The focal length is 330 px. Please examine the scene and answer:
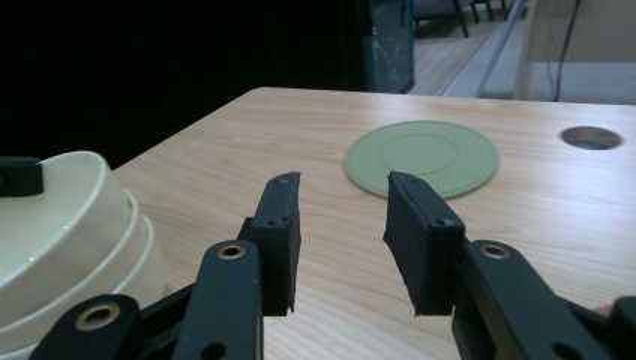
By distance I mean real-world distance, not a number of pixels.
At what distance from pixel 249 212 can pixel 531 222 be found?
0.250 metres

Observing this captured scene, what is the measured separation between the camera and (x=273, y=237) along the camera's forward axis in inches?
2.96

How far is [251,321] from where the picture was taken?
0.052m

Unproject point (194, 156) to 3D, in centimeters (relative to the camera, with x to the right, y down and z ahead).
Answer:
(-17.4, -3.4, 46.3)

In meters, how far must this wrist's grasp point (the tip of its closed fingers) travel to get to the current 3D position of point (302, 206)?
0.213

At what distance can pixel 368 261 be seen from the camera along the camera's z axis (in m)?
0.253

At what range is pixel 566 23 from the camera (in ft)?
3.806

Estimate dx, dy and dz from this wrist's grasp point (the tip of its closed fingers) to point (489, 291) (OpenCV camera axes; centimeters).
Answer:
(2.2, 1.1, -5.5)

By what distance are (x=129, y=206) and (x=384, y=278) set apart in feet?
0.604

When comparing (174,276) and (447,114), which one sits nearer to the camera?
(174,276)

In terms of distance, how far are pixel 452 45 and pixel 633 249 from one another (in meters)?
2.920

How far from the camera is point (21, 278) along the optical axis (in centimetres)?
14.9

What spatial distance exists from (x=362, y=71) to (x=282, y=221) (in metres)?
1.502

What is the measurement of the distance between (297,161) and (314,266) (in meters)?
0.167

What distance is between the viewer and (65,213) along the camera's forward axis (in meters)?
0.241

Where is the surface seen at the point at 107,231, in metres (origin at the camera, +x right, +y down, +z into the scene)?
(-0.119, 0.029, 0.184)

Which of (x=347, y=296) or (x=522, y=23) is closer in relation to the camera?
(x=347, y=296)

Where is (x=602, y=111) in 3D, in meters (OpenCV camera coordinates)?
(0.319, -0.077, 0.361)

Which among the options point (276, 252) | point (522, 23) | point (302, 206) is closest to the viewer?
point (276, 252)

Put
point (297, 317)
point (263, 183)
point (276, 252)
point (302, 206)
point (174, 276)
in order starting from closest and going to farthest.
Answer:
point (276, 252) < point (297, 317) < point (174, 276) < point (302, 206) < point (263, 183)

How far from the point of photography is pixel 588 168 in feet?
0.953

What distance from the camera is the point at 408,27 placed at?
5.856ft

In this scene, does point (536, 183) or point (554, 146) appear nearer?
point (536, 183)

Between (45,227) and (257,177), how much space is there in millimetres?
199

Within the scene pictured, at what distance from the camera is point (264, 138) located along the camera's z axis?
0.466 m

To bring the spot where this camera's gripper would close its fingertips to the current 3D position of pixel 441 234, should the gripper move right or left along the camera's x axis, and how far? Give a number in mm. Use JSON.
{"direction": "right", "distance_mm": 19}

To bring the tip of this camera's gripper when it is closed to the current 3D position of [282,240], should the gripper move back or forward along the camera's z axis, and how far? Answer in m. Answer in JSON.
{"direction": "back", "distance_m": 0.037}
